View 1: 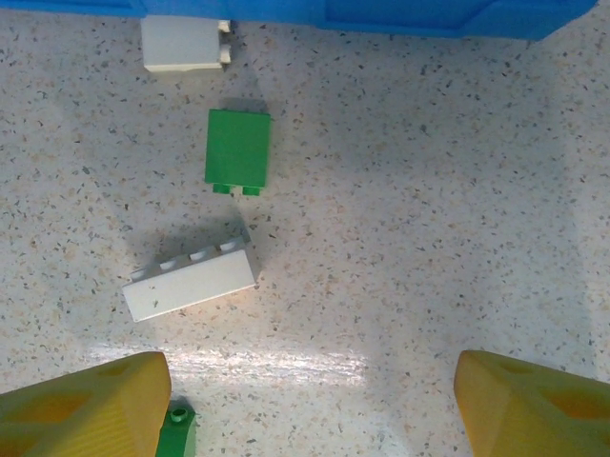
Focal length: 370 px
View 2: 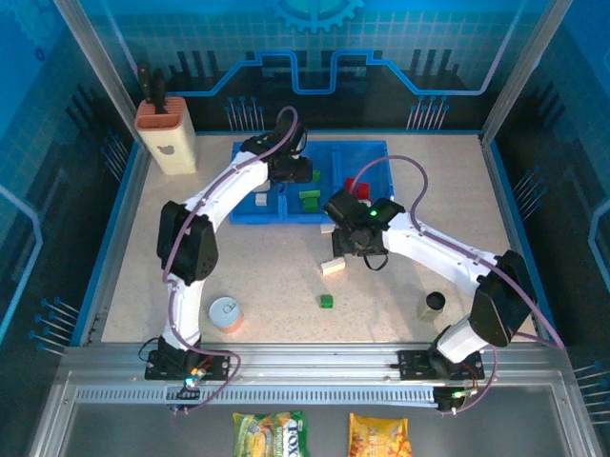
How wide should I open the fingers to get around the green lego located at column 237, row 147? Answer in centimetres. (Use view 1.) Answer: 3.2
